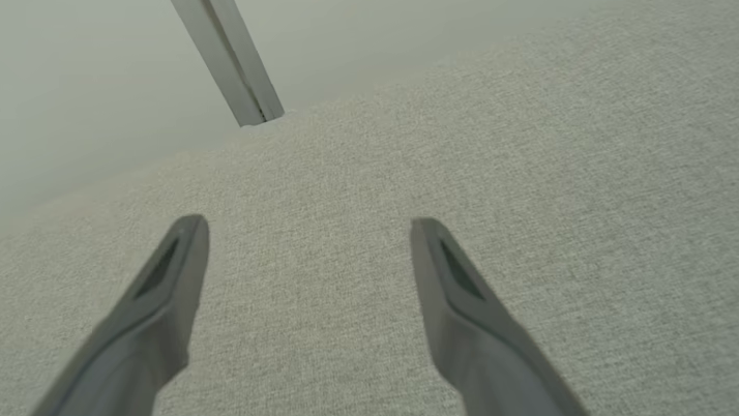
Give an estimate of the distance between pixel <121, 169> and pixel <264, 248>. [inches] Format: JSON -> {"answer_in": 23.5}
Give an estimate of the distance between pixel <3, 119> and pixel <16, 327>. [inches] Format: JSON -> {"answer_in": 21.9}
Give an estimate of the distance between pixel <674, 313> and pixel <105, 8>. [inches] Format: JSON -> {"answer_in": 27.8}
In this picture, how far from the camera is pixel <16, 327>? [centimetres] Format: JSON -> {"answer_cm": 31.2}
